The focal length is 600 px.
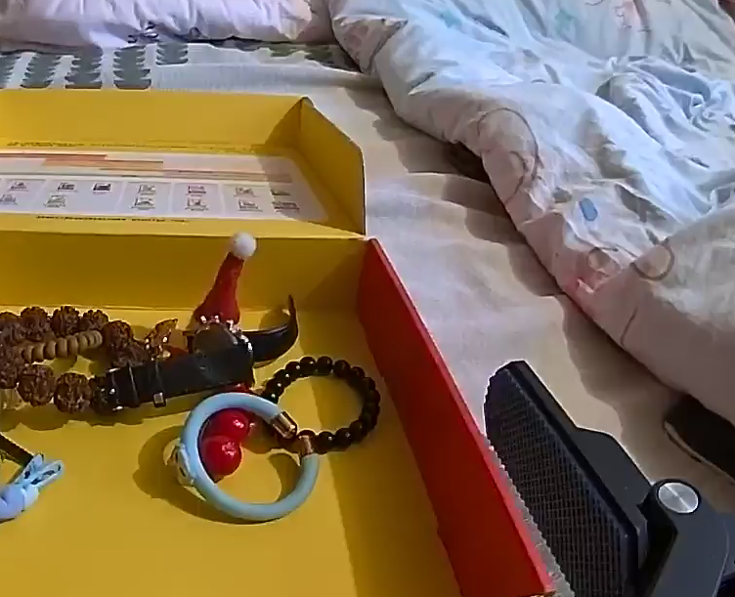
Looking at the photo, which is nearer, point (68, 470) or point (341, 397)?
point (68, 470)

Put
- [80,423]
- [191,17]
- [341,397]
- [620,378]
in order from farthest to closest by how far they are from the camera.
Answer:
[191,17]
[620,378]
[341,397]
[80,423]

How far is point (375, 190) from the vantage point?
20.48 inches

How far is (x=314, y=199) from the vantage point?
436mm

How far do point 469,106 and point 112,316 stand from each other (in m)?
0.400

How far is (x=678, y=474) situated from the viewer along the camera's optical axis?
33.3 cm

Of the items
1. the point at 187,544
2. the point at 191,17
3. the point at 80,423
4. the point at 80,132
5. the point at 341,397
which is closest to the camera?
the point at 187,544

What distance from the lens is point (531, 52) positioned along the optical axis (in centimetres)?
93.5

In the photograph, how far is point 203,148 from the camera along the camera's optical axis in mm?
553

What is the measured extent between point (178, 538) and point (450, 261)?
11.94 inches

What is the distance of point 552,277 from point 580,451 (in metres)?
0.407

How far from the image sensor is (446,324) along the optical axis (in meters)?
0.405

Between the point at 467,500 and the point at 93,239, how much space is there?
25.6cm

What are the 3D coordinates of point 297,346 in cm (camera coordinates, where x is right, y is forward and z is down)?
(-4.1, 36.1, 2.9)

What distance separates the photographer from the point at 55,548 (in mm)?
212

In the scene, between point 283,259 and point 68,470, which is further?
point 283,259

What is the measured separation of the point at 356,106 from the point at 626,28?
817mm

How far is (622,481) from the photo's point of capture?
82mm

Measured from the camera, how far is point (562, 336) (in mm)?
414

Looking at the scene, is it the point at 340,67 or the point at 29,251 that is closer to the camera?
the point at 29,251

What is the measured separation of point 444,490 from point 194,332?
15.1cm

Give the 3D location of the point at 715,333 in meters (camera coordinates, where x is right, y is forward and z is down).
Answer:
(0.222, 0.338, 0.031)

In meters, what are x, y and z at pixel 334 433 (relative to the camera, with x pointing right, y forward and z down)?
(-0.014, 0.295, 0.067)
